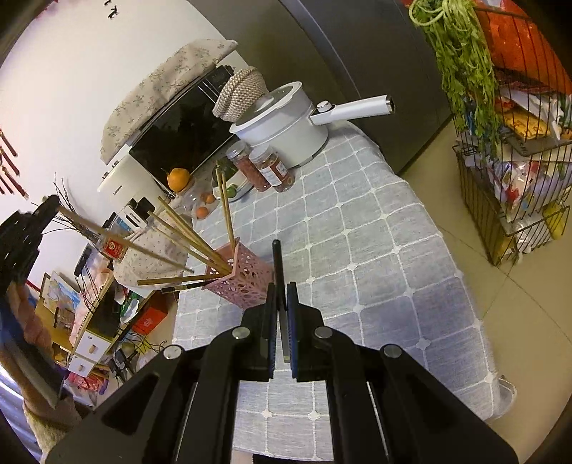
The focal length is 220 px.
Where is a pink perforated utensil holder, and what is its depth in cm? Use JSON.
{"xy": [245, 286], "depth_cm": 34.2}
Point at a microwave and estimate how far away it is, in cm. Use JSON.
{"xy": [183, 132], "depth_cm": 66.1}
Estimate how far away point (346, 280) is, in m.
0.32
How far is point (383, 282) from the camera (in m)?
0.28
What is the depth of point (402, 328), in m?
0.23
